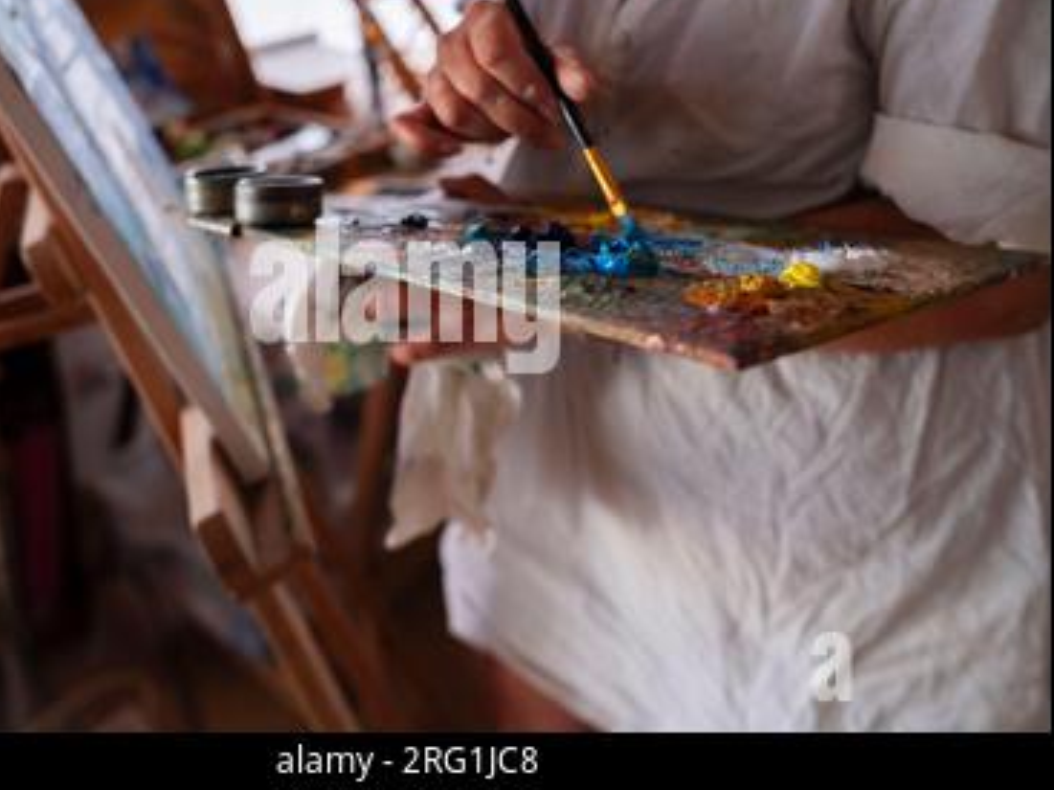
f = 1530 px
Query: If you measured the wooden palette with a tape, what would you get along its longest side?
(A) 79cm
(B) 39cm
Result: B
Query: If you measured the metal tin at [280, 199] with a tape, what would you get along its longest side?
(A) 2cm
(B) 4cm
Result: B
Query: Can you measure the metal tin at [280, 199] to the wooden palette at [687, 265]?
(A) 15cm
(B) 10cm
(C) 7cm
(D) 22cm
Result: D
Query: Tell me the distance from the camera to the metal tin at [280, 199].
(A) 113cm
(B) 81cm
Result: B
